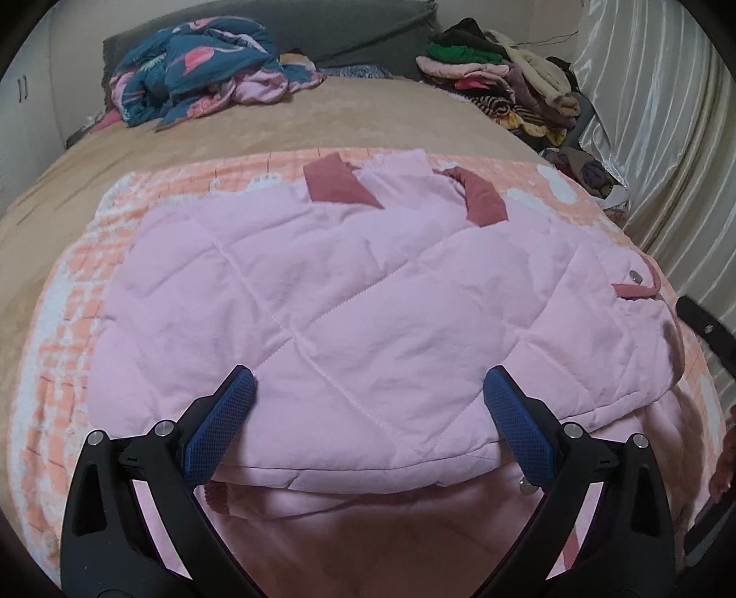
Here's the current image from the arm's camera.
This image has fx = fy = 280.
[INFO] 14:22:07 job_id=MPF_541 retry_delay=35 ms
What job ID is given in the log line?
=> MPF_541
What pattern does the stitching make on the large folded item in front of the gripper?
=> Large quilted diamonds
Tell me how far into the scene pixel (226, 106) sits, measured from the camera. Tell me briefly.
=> 26in, roughly.
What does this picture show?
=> A robot gripper's two jaws reach toward a folded pink quilted garment on a bed, with bedding and a pile of clothes behind it.
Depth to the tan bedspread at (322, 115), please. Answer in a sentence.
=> I'd say 24in.
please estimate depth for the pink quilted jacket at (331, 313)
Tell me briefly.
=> 5in from the camera.
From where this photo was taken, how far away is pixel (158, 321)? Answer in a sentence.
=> It's roughly 5in from the lens.
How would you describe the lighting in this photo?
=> Dim, soft indoor light
